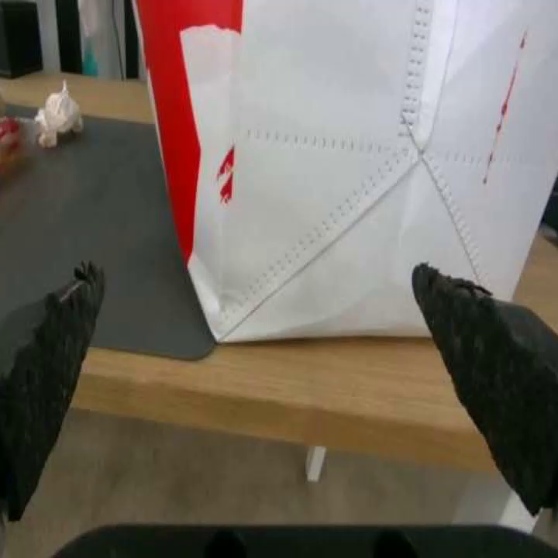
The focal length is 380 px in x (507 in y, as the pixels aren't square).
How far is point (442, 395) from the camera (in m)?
0.216
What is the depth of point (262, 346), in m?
0.230
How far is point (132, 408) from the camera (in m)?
0.209
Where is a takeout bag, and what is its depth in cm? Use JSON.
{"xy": [349, 142], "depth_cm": 19.6}
